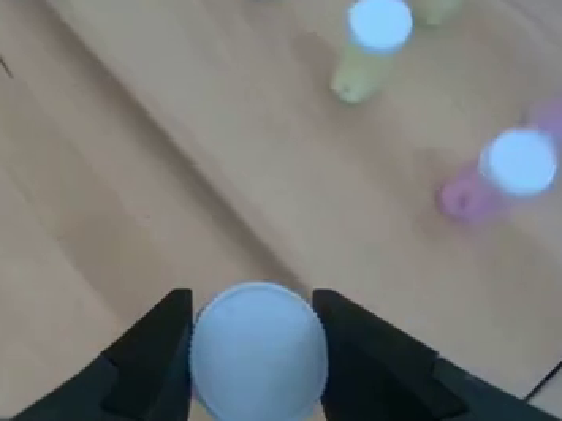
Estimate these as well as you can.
Suppose a lens blur is added that grows stronger with distance from the camera. Which of the white cap located at (260, 348) or the yellowish bottle located at (379, 13) would be more blurred?
1) the yellowish bottle
2) the white cap
Answer:
1) the yellowish bottle
Cutting the photo along a vertical line between the white cap located at (260, 348) and the yellowish bottle located at (379, 13), which half, left or right, would the yellowish bottle located at (379, 13) end up in?
1) left
2) right
Answer:
2) right
Which would survive longer if the image were gradually cropped from the right: the white cap located at (260, 348) or the yellowish bottle located at (379, 13)?
1) the white cap
2) the yellowish bottle
Answer:
1) the white cap
Going from the top of the image toward the bottom, which do you get to later: the pink bottle located at (508, 176) or the white cap located at (260, 348)?
1) the pink bottle
2) the white cap
Answer:
2) the white cap
